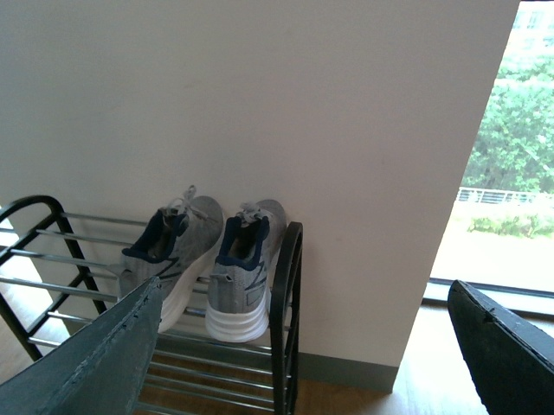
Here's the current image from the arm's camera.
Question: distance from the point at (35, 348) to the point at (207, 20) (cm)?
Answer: ~68.0 cm.

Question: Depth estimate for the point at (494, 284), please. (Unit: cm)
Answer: ~128.7 cm.

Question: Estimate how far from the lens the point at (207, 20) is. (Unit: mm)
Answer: ~476 mm.

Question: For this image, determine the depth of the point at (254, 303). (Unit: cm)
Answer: ~44.8 cm.

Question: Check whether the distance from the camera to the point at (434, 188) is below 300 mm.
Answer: No.

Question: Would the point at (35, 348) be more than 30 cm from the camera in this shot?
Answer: Yes.

